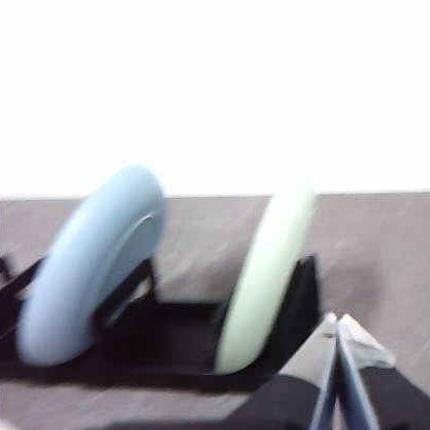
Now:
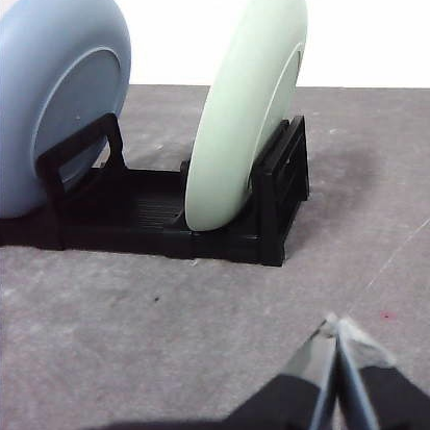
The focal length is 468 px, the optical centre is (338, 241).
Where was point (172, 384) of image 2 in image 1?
out of view
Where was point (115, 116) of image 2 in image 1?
[149, 260]
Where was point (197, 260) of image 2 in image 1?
[228, 394]
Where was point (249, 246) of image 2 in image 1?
hidden
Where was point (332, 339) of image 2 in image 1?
on the gripper
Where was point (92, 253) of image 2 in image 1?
[133, 390]
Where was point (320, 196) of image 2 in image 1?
hidden
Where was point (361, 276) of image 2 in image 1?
hidden
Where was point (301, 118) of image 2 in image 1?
[313, 258]
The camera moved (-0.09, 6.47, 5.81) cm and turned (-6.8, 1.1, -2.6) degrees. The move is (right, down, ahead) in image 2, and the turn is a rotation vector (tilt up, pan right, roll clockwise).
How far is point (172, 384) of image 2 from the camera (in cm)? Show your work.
Match in image 1: out of view, so can't triangulate
Depth: about 26.5 cm
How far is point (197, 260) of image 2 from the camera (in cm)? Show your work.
Match in image 1: (228, 394)
Lens distortion: small
Corrected for the turn = (228, 394) rotated by (6.8, -1.1, 2.6) degrees = (217, 330)
Shift in y = 330 - 260 = 70 px
Pixels from centre = 330 - 241 = 89 px
Depth = (focal length * move down - pixels from centre * move ahead) / shift = (468 * 6.47 - 89 * 5.81) / 70 = (3027.96 - 517.09) / 70 = 2510.87 / 70 = 35.9 cm
